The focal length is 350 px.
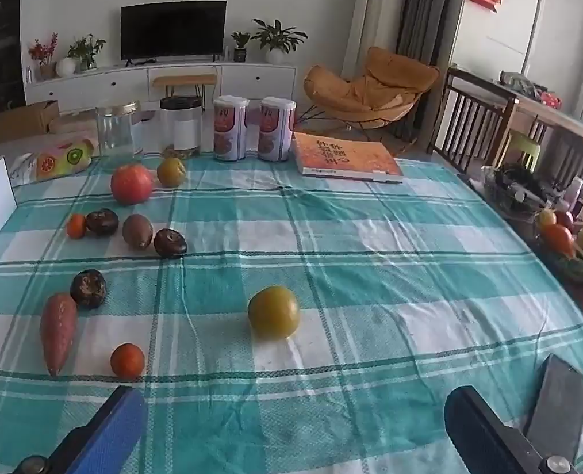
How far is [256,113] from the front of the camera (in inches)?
25.69

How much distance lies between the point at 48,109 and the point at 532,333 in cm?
314.1

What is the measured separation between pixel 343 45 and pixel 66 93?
235.6cm

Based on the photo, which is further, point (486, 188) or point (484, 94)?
point (484, 94)

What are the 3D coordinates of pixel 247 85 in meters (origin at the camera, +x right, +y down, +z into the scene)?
(-0.351, -1.233, 2.680)

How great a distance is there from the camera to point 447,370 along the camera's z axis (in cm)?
32.1

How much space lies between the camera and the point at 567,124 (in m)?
1.68

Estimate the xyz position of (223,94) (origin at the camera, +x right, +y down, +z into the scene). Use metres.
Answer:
(-0.544, -1.167, 2.682)

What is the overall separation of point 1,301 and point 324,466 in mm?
404

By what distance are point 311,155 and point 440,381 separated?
481 millimetres

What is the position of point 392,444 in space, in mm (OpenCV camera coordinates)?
(86, 171, 251)

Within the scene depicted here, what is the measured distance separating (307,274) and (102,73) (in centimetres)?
284.5

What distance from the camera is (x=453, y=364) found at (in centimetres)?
32.8

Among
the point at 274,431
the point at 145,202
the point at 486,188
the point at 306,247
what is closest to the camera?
the point at 274,431

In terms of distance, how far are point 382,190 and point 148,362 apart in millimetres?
499

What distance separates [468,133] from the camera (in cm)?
209.4

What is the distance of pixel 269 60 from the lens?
8.677 ft

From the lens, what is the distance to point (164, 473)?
0.21 meters

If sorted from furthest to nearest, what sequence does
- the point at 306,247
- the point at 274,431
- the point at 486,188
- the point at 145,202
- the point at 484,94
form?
1. the point at 484,94
2. the point at 486,188
3. the point at 145,202
4. the point at 306,247
5. the point at 274,431

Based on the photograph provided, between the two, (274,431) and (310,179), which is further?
(310,179)

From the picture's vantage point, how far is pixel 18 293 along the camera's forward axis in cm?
33.4

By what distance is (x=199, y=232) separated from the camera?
46.4 cm
